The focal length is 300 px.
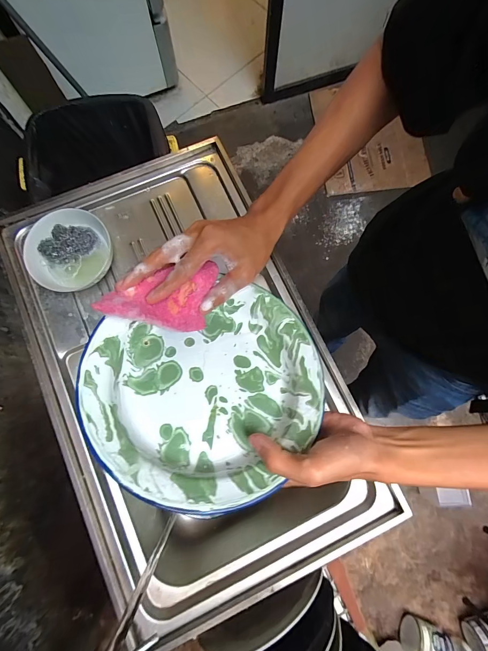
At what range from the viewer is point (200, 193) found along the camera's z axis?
599 mm

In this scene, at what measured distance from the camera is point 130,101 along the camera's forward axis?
842 mm

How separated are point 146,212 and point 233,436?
0.504 m

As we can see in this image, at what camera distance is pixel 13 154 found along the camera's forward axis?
91.6cm

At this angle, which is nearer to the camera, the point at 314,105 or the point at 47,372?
the point at 47,372

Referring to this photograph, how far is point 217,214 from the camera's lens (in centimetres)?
59.6

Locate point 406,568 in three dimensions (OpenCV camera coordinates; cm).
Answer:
(63.9, 95.4, 118.1)

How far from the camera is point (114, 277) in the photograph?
568mm

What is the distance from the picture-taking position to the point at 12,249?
0.559m

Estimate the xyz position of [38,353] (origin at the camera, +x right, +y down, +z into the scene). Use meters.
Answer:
(-0.355, 0.048, 0.520)

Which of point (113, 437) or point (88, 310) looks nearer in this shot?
point (113, 437)

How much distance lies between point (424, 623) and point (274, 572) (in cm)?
114.3

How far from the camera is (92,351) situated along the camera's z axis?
25.6cm

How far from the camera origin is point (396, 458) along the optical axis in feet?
0.836

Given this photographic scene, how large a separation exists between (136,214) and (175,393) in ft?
1.498

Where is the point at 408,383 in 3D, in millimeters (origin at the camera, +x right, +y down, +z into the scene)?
(304, 107, 558)

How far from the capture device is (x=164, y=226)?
1.967ft

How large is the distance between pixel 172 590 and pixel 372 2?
6.810ft

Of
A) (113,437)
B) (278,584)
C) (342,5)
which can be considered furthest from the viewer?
(342,5)

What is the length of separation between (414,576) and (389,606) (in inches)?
5.77

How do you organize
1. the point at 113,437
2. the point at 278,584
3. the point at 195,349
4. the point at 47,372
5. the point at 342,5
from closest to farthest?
1. the point at 113,437
2. the point at 195,349
3. the point at 278,584
4. the point at 47,372
5. the point at 342,5

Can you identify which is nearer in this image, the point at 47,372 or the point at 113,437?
the point at 113,437

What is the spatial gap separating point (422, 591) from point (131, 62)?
2.547m
